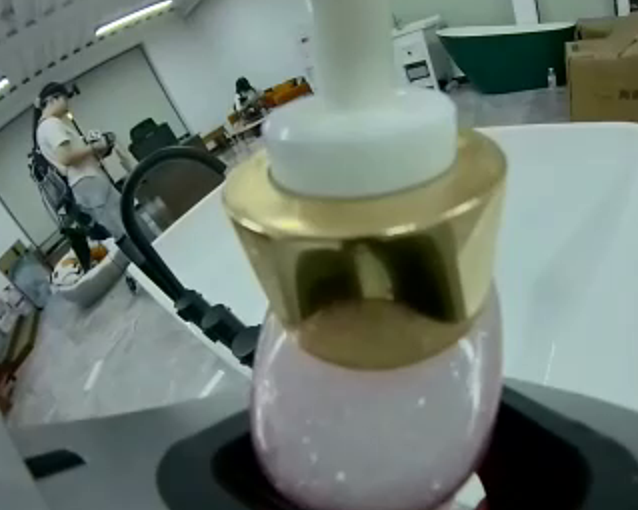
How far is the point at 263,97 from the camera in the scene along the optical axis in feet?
14.719

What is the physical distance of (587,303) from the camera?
54.2cm

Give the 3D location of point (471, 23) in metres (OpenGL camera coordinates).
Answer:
(1.482, 2.492, -2.384)

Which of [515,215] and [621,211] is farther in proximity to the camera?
[515,215]

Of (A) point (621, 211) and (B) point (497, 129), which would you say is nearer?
(A) point (621, 211)

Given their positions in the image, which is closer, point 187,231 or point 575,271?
point 575,271

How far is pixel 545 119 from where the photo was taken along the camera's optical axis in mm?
1536

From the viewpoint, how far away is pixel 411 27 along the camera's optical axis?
8.437 ft

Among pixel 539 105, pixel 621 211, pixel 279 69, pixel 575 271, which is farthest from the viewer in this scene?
pixel 279 69

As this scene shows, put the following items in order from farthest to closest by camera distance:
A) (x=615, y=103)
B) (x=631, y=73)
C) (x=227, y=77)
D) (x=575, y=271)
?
(x=227, y=77) > (x=615, y=103) > (x=631, y=73) > (x=575, y=271)

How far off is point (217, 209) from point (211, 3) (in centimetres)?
535.1

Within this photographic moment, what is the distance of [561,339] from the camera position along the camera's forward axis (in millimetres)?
582

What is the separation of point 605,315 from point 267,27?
5311 millimetres

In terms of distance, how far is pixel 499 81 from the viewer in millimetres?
2067

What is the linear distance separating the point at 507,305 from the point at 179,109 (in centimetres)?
643.5

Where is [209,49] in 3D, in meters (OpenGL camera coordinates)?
(-2.310, 3.831, -5.148)

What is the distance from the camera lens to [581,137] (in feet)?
1.532

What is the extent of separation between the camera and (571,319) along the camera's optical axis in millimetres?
578

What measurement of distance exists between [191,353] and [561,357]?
61.09 inches

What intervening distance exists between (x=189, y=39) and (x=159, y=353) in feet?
19.518

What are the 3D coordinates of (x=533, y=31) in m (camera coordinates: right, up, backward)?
(1.594, 1.799, -1.603)

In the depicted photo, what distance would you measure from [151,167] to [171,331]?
151.1 cm

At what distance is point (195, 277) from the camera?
118.4cm
